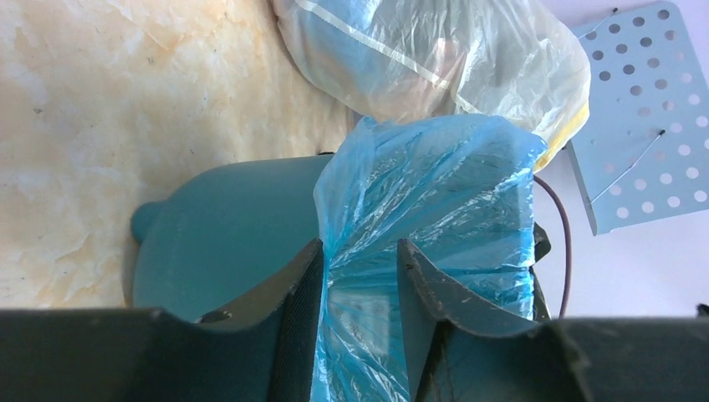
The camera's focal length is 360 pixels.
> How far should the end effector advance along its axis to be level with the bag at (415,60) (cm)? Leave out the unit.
35.5
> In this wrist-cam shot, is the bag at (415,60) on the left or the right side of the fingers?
right
